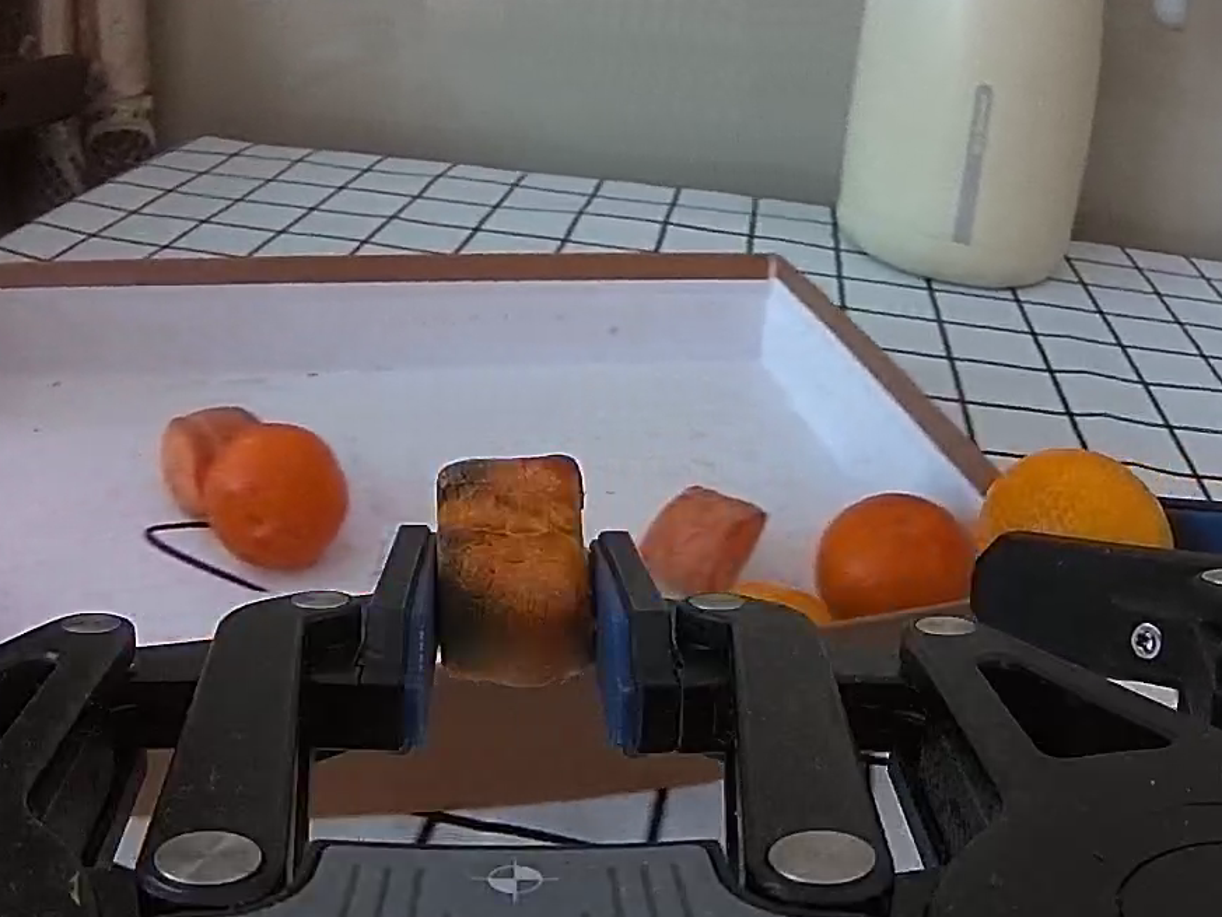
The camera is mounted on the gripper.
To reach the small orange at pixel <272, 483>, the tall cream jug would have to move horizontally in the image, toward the left.
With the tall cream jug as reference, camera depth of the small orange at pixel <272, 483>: closer.
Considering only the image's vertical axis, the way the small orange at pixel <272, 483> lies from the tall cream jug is down.
